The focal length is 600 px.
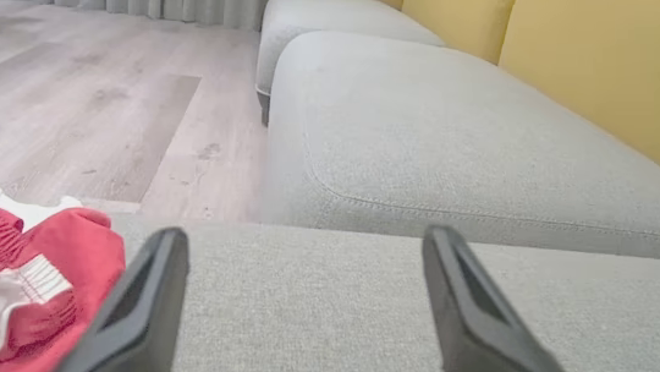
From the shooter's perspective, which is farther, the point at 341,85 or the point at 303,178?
the point at 341,85

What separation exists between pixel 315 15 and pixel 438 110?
45.14 inches

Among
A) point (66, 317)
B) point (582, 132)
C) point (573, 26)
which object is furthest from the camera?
point (573, 26)

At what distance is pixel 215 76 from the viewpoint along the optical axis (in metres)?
2.406

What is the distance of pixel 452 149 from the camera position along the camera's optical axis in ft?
2.449

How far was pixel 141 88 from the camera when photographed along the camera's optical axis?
2.074 m

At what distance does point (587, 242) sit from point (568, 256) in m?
0.215

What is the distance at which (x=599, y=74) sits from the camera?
1.184 m

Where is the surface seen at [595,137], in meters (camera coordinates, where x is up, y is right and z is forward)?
(0.074, 0.405, 0.931)

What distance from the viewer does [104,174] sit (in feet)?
4.558

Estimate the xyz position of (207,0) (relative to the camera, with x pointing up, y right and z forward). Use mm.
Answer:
(1099, -728, 3535)

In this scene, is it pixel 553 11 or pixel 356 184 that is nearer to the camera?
pixel 356 184

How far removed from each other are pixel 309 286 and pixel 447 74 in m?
0.890

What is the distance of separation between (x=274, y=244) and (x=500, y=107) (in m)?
0.647

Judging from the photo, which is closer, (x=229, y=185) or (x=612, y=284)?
(x=612, y=284)

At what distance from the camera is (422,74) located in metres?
1.136

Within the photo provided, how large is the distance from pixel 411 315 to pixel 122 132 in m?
1.463

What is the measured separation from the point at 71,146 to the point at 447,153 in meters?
1.122

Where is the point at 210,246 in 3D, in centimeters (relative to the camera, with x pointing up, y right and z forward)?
(-4.1, -8.1, 40.3)

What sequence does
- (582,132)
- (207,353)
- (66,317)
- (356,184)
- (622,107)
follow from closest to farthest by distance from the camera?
(66,317) < (207,353) < (356,184) < (582,132) < (622,107)

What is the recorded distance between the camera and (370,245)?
1.470ft

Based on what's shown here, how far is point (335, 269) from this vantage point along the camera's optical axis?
1.302 feet

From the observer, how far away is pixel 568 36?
1.326 m
